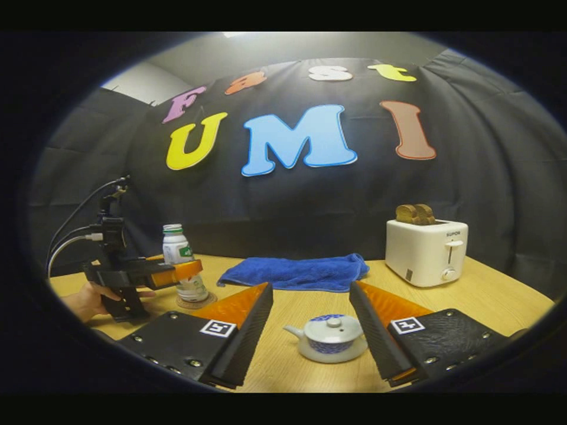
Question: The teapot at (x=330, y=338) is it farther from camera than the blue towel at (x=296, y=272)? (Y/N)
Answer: N.

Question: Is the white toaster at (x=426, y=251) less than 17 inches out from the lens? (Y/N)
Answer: Y.

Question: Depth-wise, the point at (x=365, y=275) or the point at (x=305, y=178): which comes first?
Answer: point at (x=365, y=275)

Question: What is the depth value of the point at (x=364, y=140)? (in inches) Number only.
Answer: 19.6

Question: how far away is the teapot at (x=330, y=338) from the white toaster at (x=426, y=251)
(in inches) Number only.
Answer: 9.9

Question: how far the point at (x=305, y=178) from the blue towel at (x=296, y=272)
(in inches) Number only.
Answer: 12.0

